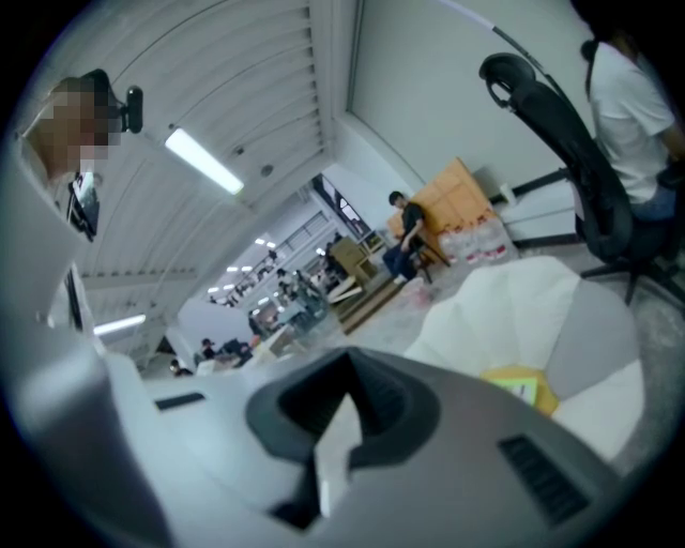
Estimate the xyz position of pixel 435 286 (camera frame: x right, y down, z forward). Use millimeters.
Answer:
(962, 172, 1632)

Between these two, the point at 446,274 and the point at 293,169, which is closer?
the point at 446,274

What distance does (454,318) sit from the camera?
515 millimetres

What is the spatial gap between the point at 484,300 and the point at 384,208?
2.41 m

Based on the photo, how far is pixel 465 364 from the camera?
46.0cm

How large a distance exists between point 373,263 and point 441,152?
2.37m

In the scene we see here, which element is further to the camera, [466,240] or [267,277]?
[267,277]

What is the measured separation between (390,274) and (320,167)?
2307mm

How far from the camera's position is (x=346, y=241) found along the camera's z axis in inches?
130.04

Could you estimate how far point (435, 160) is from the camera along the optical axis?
1303 mm

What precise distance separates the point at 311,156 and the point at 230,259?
3041 mm

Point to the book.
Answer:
[524, 387]

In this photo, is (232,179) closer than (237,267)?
Yes

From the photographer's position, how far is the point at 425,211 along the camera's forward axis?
1.67 metres

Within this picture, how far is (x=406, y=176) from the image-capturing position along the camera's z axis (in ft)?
5.45

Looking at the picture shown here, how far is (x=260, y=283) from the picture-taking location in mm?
4146

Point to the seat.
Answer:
(514, 305)

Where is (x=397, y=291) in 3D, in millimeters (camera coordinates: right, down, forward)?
(713, 299, 2211)

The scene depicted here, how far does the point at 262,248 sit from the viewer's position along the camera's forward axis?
14.213 feet
